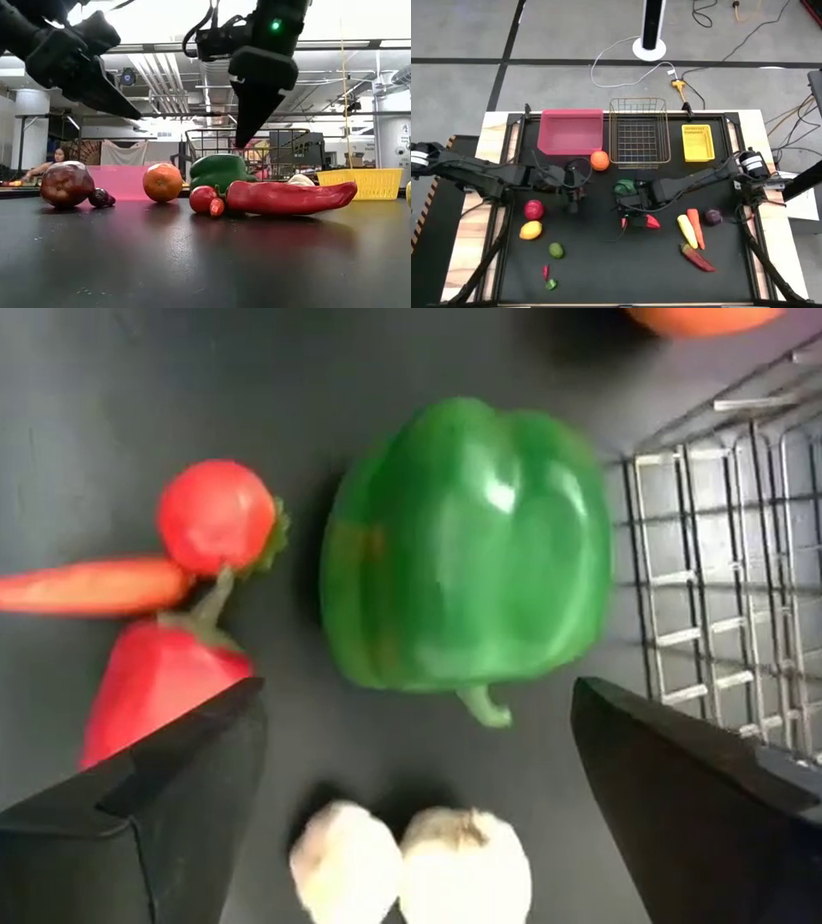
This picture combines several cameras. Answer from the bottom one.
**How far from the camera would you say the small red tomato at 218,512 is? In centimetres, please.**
15.0 centimetres

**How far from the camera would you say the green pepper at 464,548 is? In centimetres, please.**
12.6 centimetres

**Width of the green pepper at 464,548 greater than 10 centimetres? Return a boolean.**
false

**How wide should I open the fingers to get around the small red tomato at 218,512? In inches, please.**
1.3 inches

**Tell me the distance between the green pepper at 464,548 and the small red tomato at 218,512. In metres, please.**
0.069 metres

